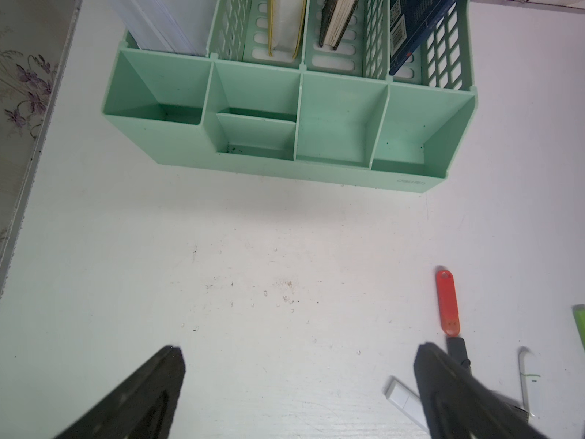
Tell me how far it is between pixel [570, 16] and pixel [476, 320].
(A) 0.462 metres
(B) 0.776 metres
(A) 0.462 metres

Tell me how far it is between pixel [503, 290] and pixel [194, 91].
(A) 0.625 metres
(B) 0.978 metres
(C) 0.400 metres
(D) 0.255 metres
(C) 0.400 metres

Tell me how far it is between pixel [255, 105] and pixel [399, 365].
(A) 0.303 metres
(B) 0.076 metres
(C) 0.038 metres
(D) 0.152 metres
(A) 0.303 metres

